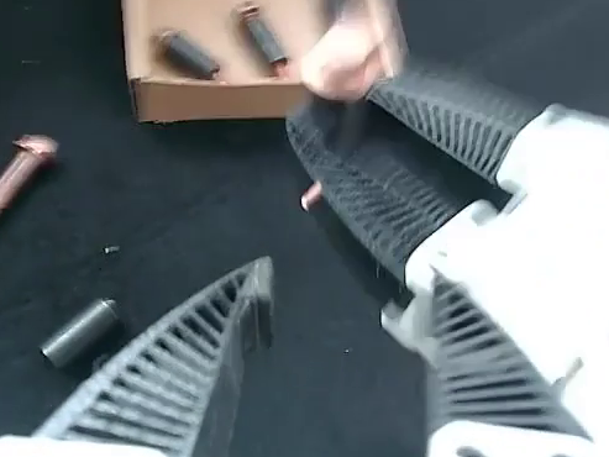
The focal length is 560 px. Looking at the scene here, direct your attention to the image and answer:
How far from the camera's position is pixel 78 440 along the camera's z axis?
0.281ft

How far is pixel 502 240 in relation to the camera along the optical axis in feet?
0.40

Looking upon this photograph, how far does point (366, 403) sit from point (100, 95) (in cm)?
21.3

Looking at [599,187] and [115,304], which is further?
[115,304]

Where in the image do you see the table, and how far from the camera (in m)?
[8,50], 0.298 m

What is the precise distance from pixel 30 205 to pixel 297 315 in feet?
0.47

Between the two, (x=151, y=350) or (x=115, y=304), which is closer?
(x=151, y=350)

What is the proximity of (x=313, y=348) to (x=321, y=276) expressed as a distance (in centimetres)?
3.8

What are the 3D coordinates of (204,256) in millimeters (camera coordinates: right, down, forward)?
(-51, 14, 290)

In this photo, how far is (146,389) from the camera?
94 mm

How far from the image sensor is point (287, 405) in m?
0.28

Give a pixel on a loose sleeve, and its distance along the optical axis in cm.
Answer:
(79, 329), 26.0 cm

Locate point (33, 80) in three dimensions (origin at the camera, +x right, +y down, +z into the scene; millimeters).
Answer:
(-142, -77, 296)

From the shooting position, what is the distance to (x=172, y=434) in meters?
0.09

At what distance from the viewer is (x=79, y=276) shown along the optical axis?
27.6 cm

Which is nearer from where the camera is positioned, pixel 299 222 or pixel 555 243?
pixel 555 243

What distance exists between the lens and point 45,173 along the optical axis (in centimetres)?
28.6

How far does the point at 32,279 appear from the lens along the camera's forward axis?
27.2cm
